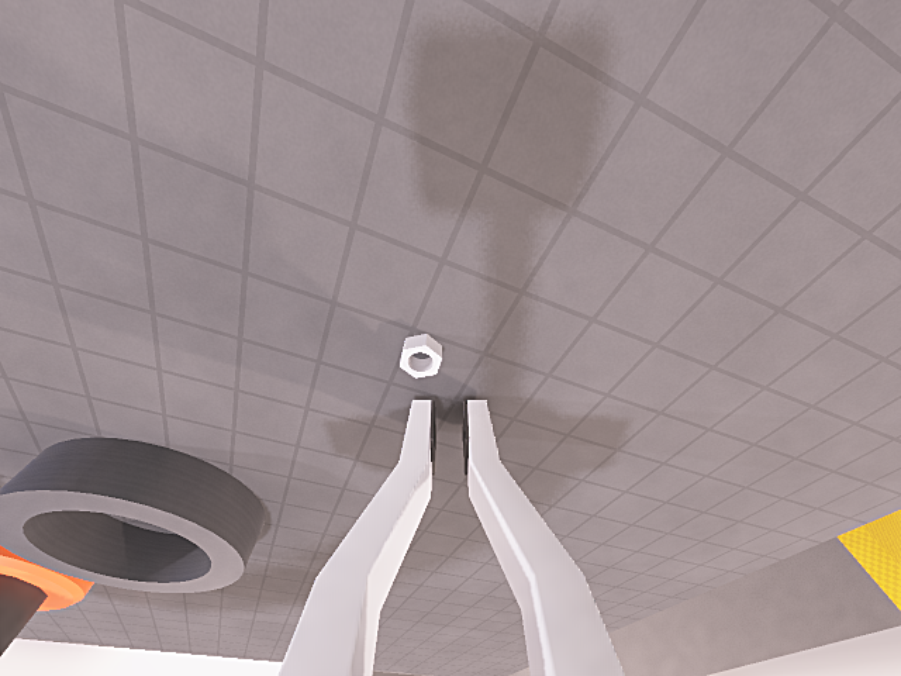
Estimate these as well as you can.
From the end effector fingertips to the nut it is 3.0 cm.
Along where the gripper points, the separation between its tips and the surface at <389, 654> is 1.2 cm.
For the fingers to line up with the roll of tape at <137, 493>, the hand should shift 12.4 cm left.
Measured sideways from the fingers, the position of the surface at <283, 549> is 10.4 cm left.
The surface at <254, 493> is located 11.7 cm from the end effector's fingertips.
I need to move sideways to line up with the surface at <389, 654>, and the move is 6.4 cm left.
